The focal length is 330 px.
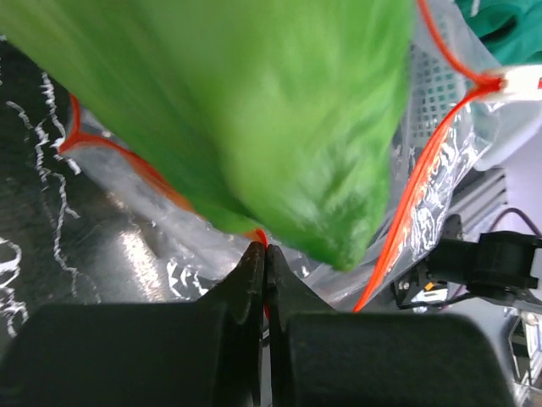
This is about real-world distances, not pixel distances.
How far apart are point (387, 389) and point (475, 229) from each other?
688 mm

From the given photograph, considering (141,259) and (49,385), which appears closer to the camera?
(49,385)

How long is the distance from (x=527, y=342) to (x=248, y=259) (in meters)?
0.907

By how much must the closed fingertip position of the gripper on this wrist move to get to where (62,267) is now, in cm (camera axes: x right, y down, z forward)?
(-14.8, 2.4, 8.5)

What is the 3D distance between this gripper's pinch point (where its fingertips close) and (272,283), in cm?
5.1

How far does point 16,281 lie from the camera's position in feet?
0.718

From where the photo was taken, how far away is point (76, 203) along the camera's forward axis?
23.7 centimetres

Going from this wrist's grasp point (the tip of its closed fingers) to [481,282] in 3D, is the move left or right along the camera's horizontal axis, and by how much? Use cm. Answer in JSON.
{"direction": "right", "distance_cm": 26.4}

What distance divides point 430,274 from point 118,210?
1.423 feet

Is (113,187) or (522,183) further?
(522,183)

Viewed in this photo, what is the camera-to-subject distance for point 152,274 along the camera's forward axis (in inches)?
10.67

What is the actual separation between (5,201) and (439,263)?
49.5 cm

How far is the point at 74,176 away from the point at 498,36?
0.439 m

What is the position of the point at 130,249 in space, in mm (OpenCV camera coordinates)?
(-112, 34, 260)

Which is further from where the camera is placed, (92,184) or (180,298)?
(180,298)

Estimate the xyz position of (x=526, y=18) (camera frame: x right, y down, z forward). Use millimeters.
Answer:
(292, -216, 377)

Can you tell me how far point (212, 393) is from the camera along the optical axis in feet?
0.108

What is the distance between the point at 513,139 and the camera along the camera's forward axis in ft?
1.457

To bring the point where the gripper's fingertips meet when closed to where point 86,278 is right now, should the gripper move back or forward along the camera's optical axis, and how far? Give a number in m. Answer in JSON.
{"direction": "forward", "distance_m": 0.094}

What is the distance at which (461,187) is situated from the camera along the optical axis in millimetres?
592

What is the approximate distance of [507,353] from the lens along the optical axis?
0.729 m

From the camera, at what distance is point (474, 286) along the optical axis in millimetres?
425

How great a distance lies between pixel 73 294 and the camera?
0.238 meters

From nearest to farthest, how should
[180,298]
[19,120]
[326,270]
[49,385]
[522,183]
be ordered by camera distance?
1. [49,385]
2. [19,120]
3. [180,298]
4. [326,270]
5. [522,183]

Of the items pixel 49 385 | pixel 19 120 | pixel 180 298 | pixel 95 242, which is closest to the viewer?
pixel 49 385

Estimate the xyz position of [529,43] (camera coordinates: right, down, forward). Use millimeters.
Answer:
(306, -194, 389)
